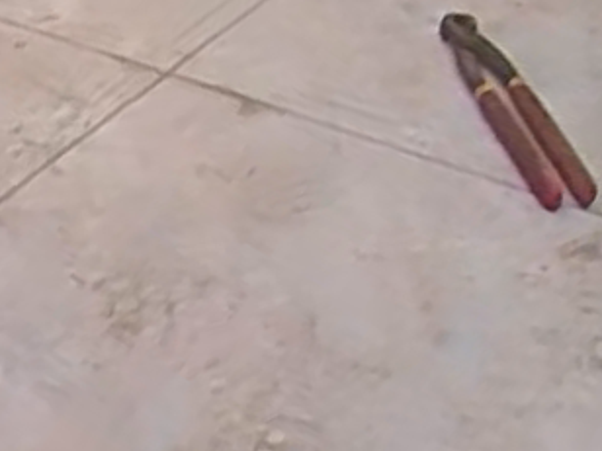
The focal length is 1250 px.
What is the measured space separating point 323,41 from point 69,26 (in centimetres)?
19.5

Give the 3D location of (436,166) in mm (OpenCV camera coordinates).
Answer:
(88, -38, 813)

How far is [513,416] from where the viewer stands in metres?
0.635

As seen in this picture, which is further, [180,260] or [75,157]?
[75,157]

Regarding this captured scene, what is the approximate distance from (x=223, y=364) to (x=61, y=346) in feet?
0.292

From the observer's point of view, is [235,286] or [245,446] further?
[235,286]

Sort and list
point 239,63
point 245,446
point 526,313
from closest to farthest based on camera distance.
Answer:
1. point 245,446
2. point 526,313
3. point 239,63

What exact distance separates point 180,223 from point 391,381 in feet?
0.602

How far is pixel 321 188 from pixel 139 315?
0.546 feet

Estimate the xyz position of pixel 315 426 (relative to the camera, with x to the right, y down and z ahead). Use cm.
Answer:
(0.7, 10.0, 62.5)

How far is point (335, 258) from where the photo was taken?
2.410ft

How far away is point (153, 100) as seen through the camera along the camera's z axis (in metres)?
0.874

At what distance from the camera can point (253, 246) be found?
742 mm

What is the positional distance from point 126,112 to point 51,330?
0.221 m

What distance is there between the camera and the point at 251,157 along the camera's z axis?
0.824 m

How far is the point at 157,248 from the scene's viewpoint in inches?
29.33

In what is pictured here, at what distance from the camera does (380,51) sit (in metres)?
0.944

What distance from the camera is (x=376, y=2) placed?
1016 millimetres

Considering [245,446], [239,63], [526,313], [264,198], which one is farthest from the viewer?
[239,63]

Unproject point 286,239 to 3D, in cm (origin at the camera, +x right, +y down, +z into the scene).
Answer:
(-0.9, 0.8, 75.0)

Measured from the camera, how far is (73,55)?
91.9 centimetres

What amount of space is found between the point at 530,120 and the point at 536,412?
0.835 feet

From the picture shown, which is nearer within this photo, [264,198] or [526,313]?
[526,313]
